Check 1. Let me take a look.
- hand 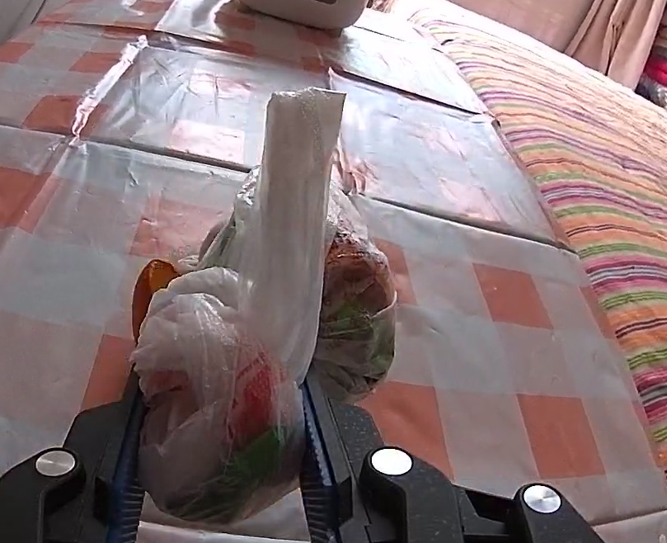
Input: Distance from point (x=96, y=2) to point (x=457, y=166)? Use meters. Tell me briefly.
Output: Looks like 0.490 metres.
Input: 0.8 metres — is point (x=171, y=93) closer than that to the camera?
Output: Yes.
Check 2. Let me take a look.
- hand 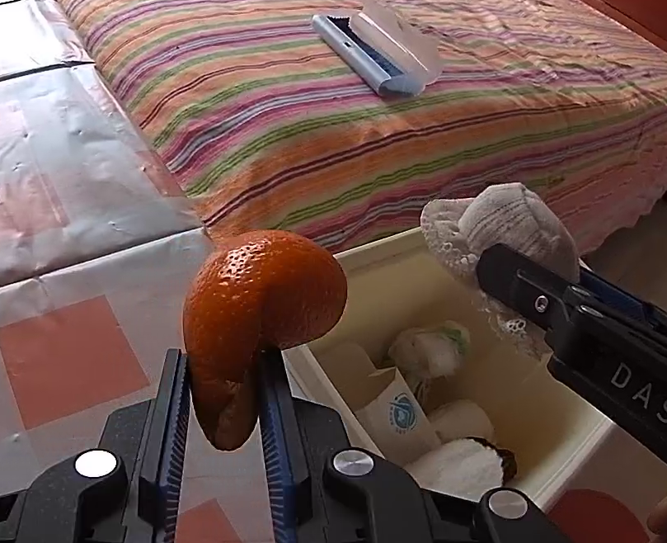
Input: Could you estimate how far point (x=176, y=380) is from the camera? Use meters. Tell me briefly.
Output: Approximately 0.104 metres.
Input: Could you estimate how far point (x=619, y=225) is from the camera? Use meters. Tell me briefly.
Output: It's about 1.072 metres away.
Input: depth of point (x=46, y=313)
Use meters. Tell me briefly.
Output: Approximately 0.207 metres.
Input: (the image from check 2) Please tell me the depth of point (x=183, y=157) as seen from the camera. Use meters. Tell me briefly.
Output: I'd estimate 0.365 metres.
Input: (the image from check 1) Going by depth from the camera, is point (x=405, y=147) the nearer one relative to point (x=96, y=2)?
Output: Yes.
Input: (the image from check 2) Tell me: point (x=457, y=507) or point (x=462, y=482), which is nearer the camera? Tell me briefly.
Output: Point (x=457, y=507) is in front.
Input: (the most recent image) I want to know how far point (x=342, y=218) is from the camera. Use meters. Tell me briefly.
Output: 0.396 metres or so.
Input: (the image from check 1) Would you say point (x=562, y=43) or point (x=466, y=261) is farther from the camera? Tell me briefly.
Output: Point (x=562, y=43) is further away.
